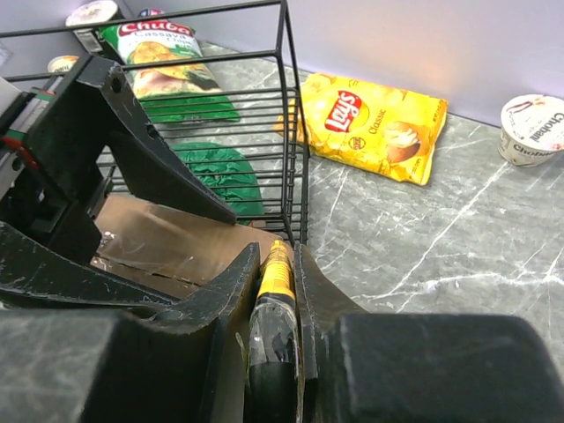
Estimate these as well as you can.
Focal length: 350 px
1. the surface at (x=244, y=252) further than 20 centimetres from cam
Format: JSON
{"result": false}
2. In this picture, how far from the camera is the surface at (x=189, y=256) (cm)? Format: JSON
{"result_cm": 23.4}
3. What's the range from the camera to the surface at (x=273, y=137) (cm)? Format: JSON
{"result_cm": 56.4}
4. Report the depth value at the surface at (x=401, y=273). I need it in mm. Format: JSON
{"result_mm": 429}
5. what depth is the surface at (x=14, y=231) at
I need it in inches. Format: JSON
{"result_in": 5.1}
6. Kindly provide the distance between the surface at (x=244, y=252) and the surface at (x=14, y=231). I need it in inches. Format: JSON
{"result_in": 3.5}
